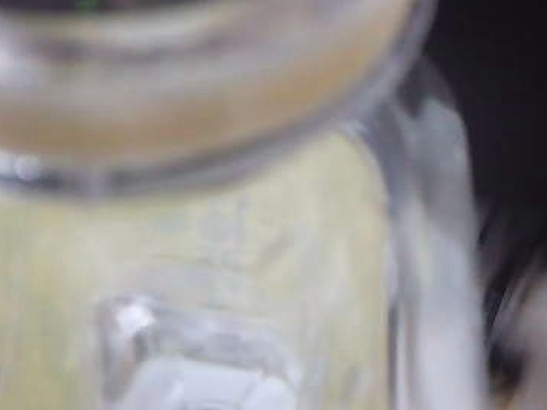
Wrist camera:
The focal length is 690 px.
- Pick the farther one: the point at x=518, y=83 or the point at x=523, y=258. Tell me briefly.
- It would be the point at x=523, y=258.
- Depth check: which is nearer the camera, the point at x=492, y=108 or the point at x=514, y=269? Tell me briefly.
- The point at x=492, y=108 is nearer.
- distance from camera to the point at x=485, y=49, in cm? Tell me briefly.
- Close to 41.0 cm.
- What's the depth of the point at x=521, y=72 in this frame, in cm? Tell me briefly.
- The camera is 41.6 cm from the point at x=521, y=72.
- the camera and the point at x=448, y=38 less than 80 cm apart?
- Yes
